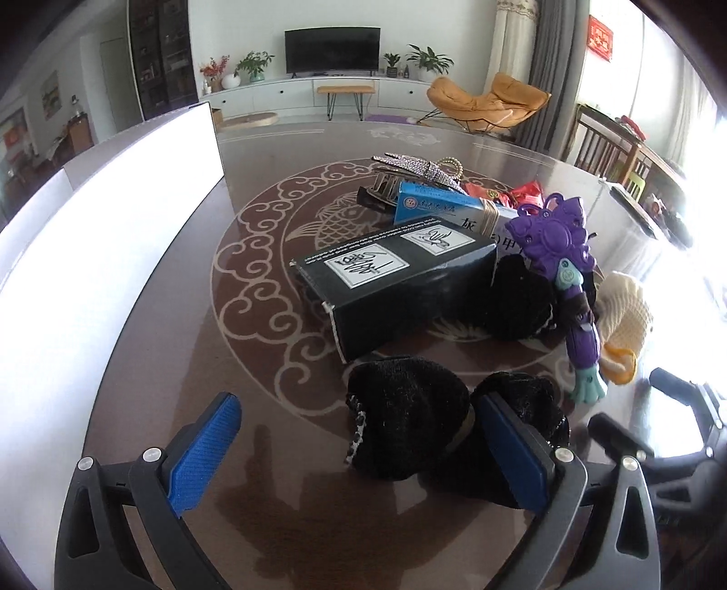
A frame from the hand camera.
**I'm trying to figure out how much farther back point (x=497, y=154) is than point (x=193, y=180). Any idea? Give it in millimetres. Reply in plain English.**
Around 141 mm deeper.

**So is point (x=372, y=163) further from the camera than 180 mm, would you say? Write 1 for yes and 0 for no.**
1

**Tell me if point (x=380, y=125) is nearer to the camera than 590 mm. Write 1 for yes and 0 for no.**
1

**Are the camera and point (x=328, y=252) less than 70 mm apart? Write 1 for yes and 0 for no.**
0

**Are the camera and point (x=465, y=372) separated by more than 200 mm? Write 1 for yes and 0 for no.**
0

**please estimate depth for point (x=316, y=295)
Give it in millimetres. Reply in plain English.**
That's 113 mm.

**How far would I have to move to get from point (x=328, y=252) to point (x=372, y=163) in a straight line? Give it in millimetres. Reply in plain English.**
About 203 mm, straight-line.

